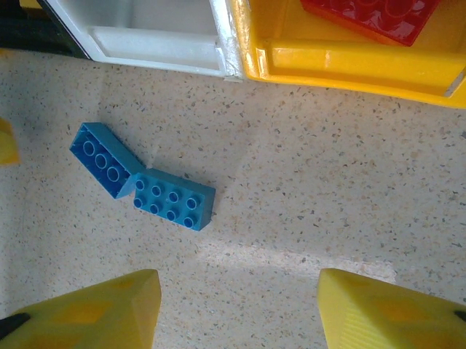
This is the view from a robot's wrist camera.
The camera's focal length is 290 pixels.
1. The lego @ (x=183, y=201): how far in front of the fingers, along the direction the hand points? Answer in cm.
Something like 12.1 cm.
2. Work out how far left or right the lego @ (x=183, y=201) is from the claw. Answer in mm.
Probably 41 mm left.
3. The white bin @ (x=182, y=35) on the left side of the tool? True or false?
True
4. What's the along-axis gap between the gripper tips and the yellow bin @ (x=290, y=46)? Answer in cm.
It's 9.3 cm.
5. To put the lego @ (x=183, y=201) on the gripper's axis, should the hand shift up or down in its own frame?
To aim directly at the lego @ (x=183, y=201), the end effector must shift, in its own frame, down.
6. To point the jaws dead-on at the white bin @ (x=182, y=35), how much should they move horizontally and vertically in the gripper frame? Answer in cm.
Move the gripper 3.3 cm left and 7.3 cm up.
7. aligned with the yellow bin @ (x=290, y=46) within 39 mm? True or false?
False
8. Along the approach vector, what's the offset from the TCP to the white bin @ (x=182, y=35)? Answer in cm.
Something like 11.9 cm.
